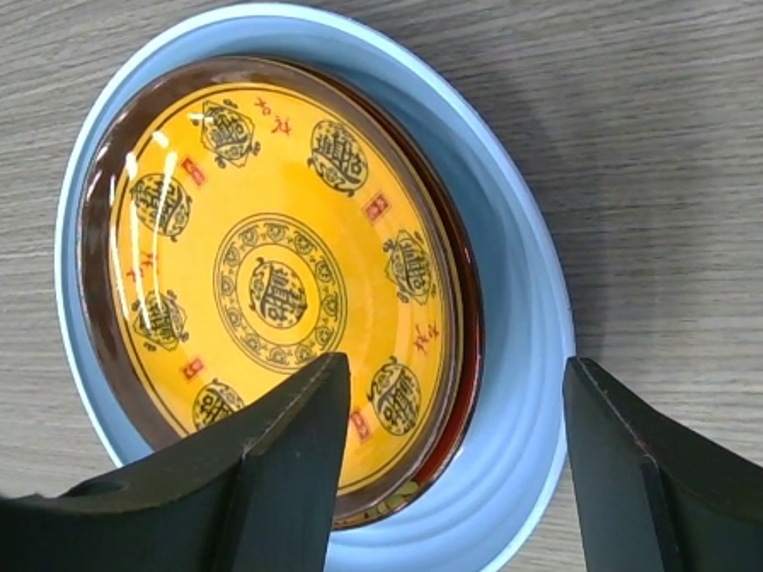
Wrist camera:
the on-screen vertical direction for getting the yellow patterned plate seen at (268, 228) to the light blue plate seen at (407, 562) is down
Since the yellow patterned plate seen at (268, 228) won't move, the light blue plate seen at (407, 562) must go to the left in the image to meet it.
